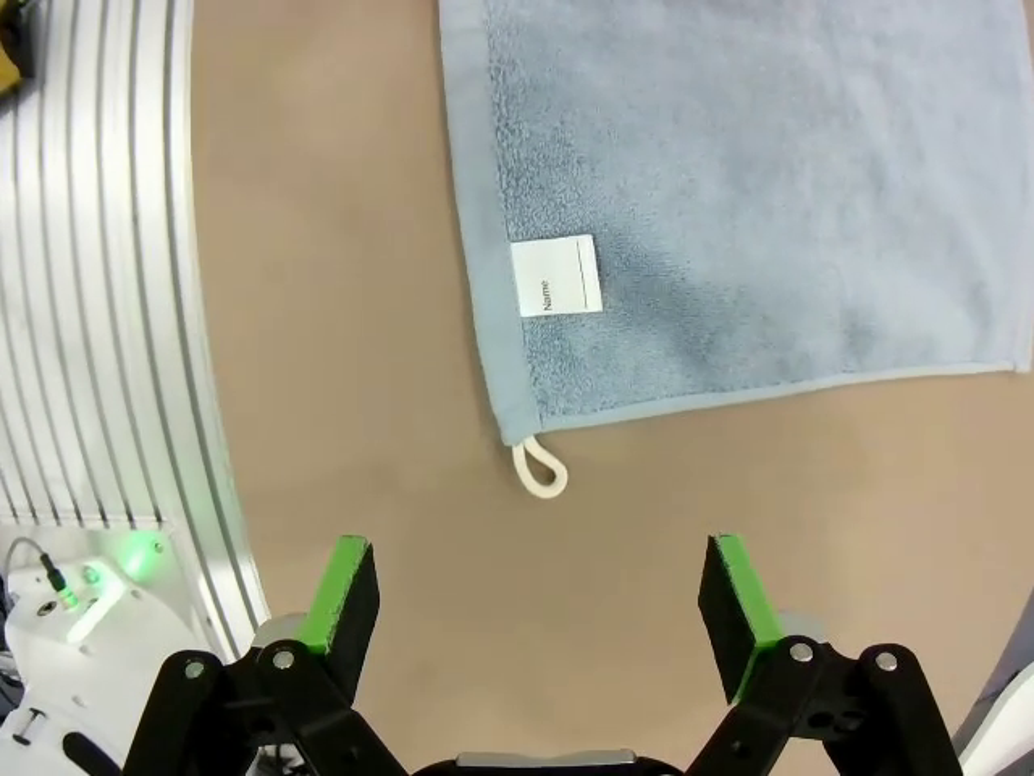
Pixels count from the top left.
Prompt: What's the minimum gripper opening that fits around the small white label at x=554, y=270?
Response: 0.033 m

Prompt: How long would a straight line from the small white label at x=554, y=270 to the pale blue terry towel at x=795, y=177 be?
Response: 0.119 m

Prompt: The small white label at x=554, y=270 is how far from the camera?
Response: 0.237 m

